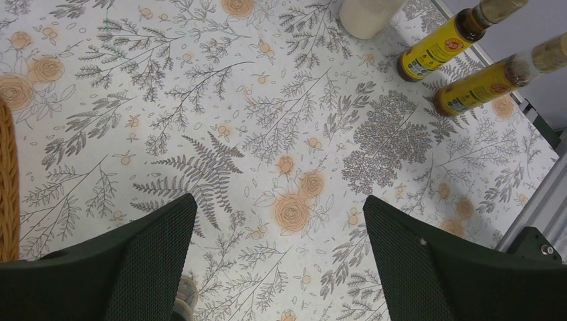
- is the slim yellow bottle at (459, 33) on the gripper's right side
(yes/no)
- Yes.
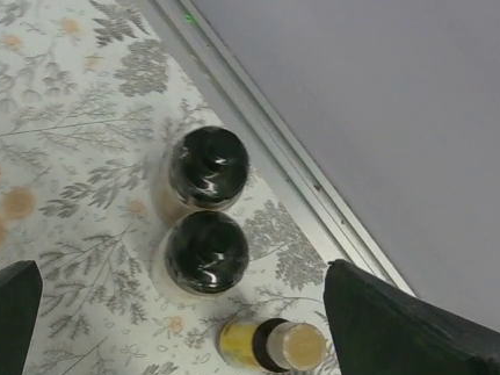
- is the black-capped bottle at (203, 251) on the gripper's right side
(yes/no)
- Yes.
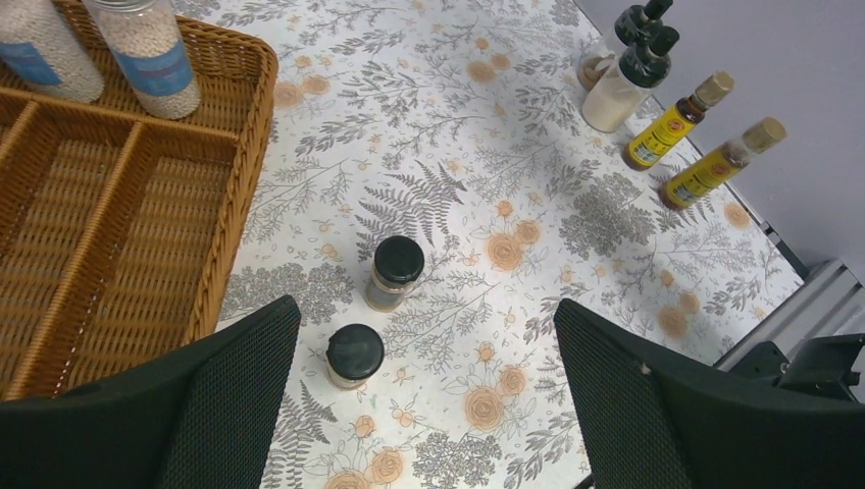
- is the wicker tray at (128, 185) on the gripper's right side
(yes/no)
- No.
